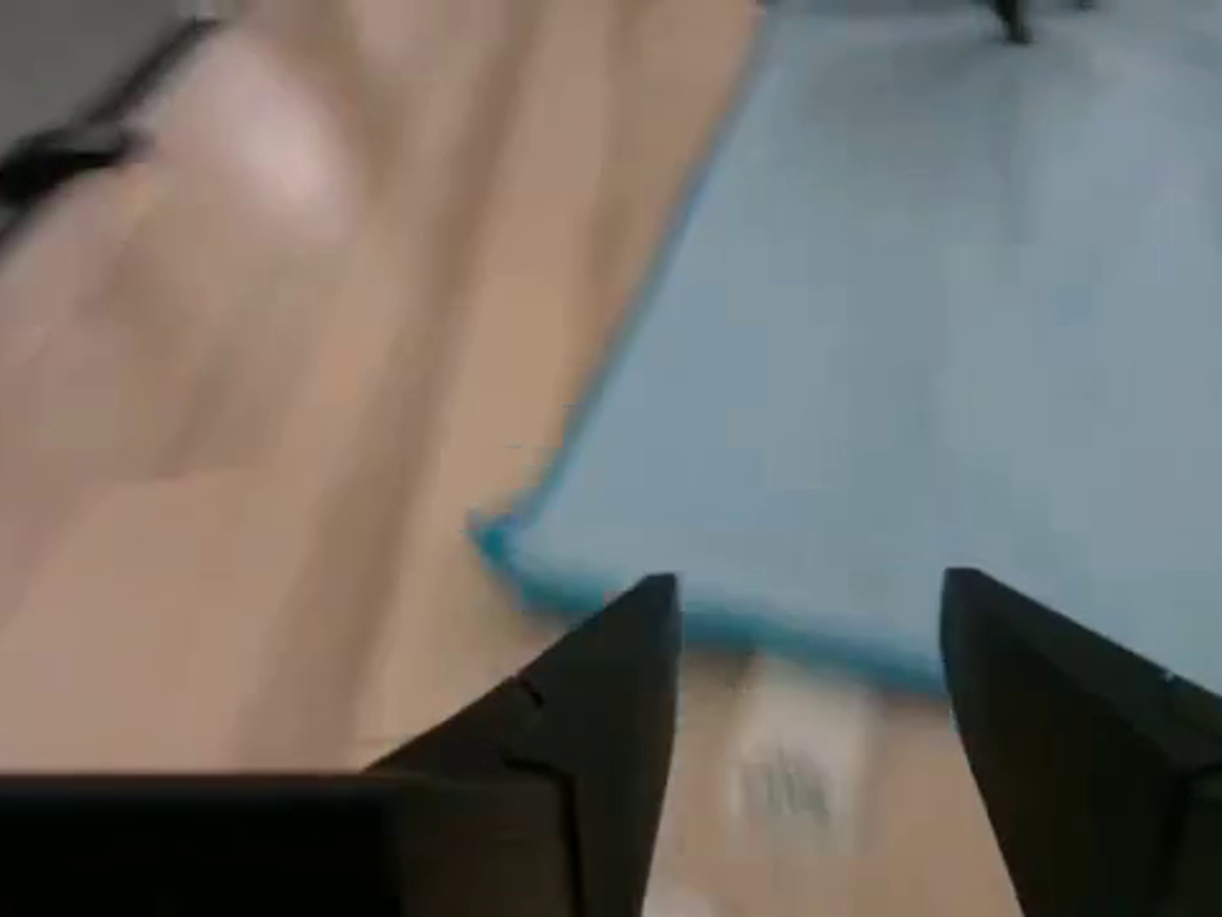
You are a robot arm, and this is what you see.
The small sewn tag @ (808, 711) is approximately 2.5 cm in width.
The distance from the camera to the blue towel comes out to 22.6 cm.
